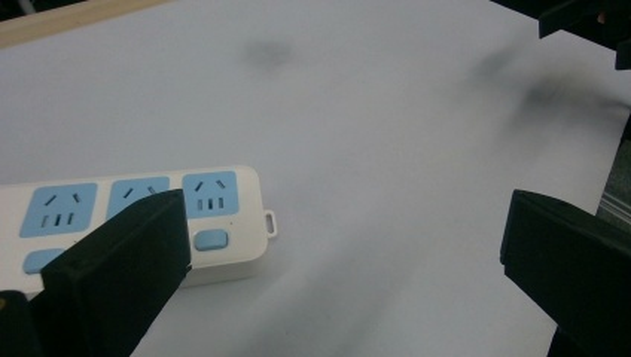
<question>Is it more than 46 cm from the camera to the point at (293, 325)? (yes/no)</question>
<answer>no</answer>
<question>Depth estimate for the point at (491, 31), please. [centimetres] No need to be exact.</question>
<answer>46 cm</answer>
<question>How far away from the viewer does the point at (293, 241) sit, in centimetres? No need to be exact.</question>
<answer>23 cm</answer>
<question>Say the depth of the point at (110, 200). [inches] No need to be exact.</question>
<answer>8 in</answer>
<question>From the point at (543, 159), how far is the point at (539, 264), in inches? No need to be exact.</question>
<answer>12 in</answer>
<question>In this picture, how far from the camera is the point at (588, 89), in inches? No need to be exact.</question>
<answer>16 in</answer>
